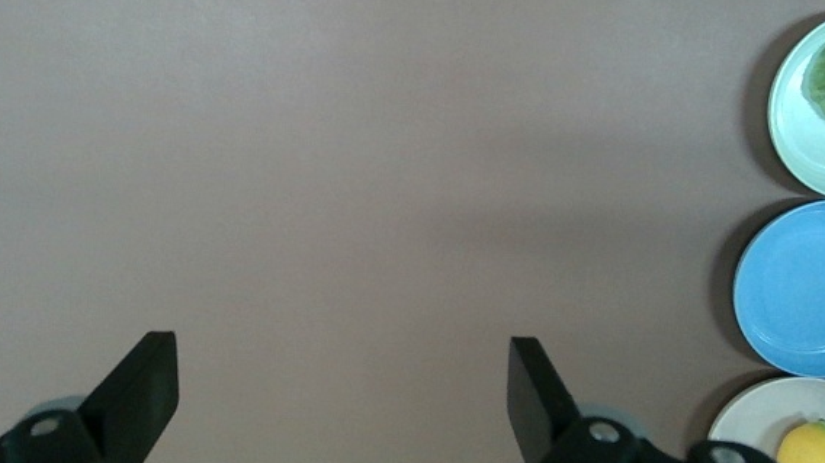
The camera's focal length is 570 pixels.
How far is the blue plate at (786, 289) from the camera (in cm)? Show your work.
Physical span ≈ 17.6 cm
Opposite edges: (786, 214), (786, 370)
Apparent span = 370 − 214 = 156 px
Distance from the camera = focal length × physical span ÷ apparent span = 570 × 17.6 ÷ 156 = 64.3 cm
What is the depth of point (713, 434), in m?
0.629
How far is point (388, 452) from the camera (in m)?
0.654
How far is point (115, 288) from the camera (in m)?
0.633
